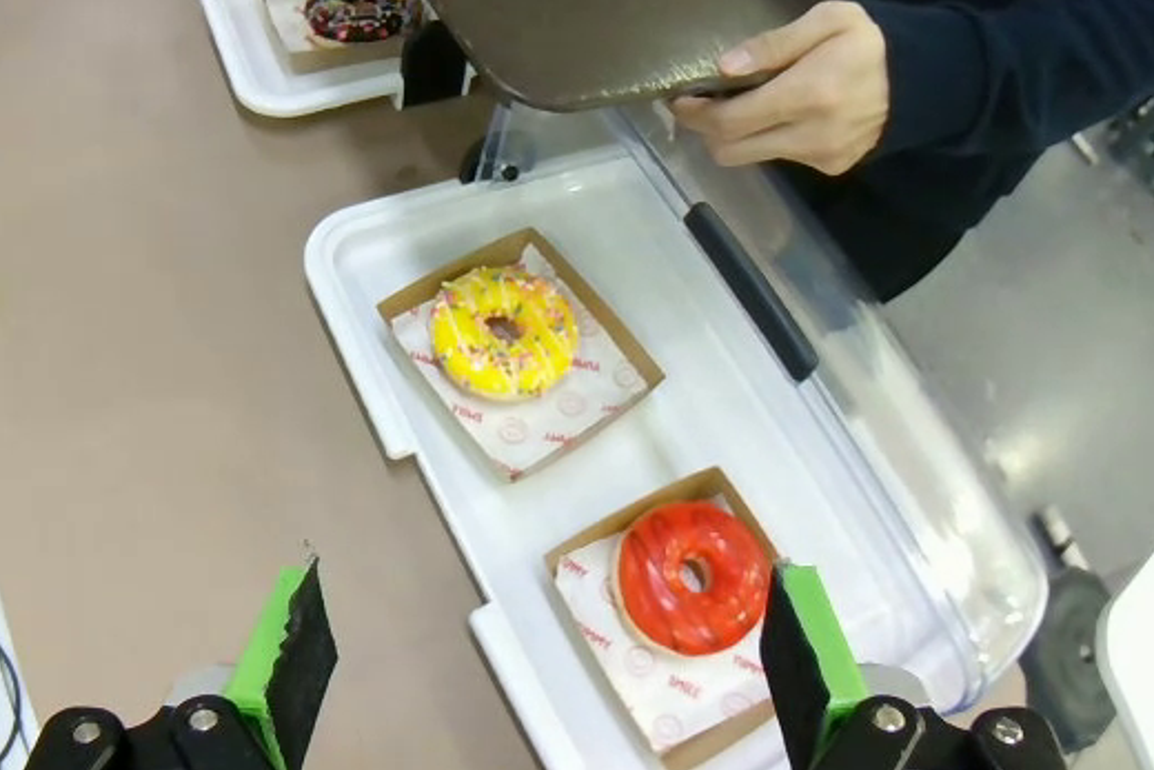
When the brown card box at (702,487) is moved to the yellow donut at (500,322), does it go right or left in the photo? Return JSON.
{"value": "left"}
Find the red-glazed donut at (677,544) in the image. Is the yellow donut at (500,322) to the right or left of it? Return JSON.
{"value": "left"}
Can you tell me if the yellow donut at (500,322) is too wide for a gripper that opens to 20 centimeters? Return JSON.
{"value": false}
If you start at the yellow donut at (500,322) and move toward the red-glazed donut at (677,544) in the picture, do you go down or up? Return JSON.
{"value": "down"}
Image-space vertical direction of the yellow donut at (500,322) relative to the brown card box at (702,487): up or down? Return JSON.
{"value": "up"}
